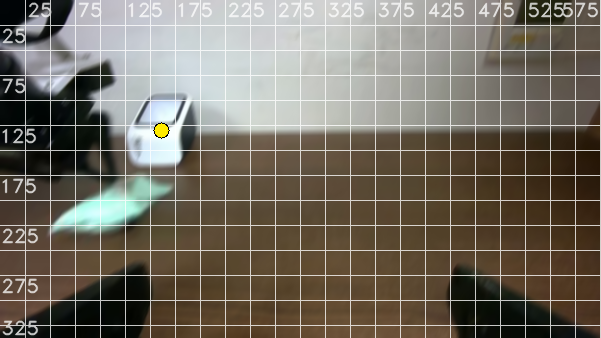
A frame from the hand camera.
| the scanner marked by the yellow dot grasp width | 11.5 cm |
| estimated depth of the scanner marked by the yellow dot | 49.6 cm |
